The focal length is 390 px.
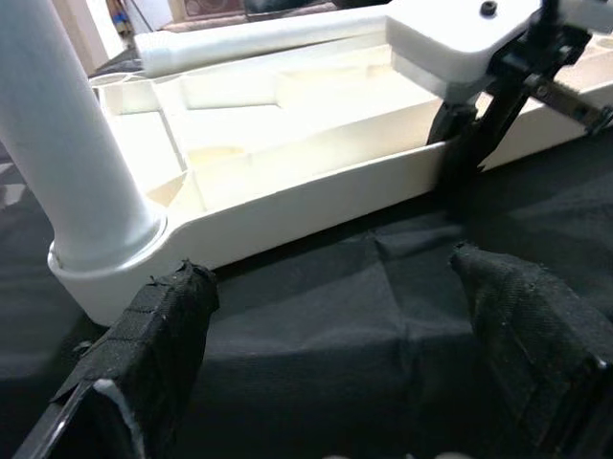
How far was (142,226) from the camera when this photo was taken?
0.17 m

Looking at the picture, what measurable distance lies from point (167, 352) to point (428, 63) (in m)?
0.16

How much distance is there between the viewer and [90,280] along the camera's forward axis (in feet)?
0.54

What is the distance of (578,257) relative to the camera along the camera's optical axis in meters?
0.19

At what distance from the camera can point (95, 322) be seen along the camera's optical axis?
18.1 cm

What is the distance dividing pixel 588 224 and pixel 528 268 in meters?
0.17

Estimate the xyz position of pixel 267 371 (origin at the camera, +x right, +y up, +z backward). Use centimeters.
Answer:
(-1.7, -5.8, -15.9)

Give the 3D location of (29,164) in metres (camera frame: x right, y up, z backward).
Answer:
(-0.100, 0.023, -0.138)

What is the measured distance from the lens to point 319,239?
0.21 meters

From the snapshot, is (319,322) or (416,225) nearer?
(319,322)

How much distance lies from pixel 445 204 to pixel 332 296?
97 millimetres

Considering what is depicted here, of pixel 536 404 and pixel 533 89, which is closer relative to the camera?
pixel 536 404

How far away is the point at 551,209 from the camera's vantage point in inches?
8.63

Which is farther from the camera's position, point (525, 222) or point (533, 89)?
point (525, 222)

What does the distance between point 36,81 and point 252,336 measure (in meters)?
0.12

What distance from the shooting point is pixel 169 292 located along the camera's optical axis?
0.262ft

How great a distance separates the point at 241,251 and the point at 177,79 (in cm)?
22.2

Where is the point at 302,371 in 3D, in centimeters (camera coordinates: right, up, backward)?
(-0.3, -5.8, -15.8)

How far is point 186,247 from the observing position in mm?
183

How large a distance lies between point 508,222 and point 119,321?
204 millimetres

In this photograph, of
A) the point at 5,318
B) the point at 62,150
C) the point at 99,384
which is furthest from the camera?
the point at 5,318

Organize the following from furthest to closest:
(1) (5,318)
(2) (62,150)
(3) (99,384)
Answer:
(1) (5,318)
(2) (62,150)
(3) (99,384)

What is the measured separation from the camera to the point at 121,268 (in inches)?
6.55
